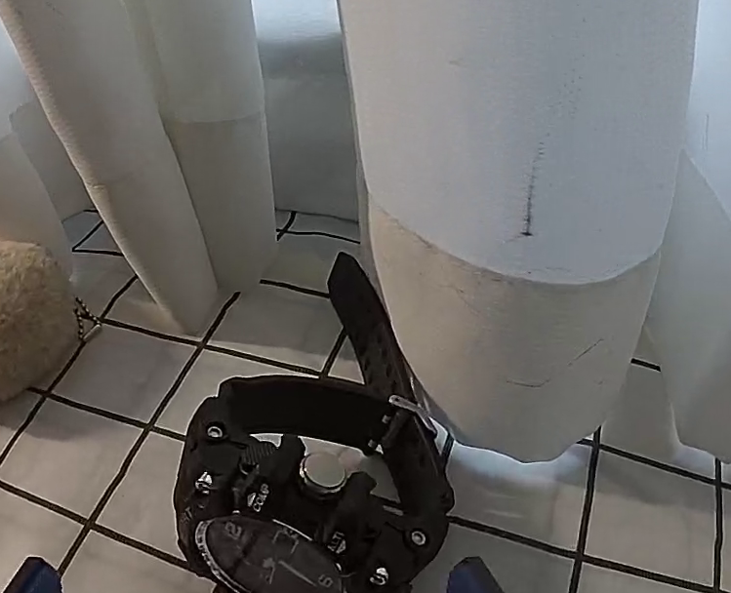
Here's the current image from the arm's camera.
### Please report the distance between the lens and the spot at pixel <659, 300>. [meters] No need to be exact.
I'd estimate 0.19 meters.

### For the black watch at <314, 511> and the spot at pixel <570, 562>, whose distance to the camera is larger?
The spot at pixel <570, 562>, it's more distant.

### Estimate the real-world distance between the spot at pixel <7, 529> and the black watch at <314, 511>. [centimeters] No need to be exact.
Close to 12 centimeters.

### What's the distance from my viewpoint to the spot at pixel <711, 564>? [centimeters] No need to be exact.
Close to 15 centimeters.

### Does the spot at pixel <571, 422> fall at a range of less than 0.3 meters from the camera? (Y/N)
Y

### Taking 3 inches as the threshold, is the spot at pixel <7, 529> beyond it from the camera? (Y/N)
Y

